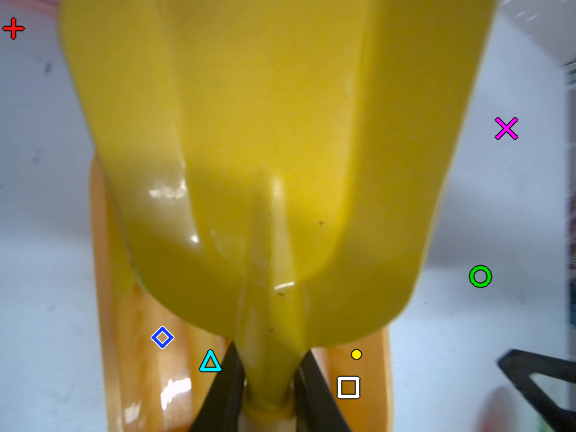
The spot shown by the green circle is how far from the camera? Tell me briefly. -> 35.4 cm from the camera.
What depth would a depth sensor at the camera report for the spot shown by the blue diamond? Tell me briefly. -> 15.5 cm or so.
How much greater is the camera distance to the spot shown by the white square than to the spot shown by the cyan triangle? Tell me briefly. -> Approximately 3.1 cm.
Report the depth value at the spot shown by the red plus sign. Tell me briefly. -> About 11.9 cm.
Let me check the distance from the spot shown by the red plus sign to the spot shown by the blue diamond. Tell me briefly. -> Looks like 18.9 cm.
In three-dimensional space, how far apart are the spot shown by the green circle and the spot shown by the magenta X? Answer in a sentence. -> I'd say 22.3 cm.
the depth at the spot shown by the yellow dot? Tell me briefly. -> Close to 19.1 cm.
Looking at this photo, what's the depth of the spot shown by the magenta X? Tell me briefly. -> 40.3 cm, roughly.
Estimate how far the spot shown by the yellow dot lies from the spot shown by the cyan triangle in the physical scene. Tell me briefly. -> Roughly 10.8 cm in a straight line.
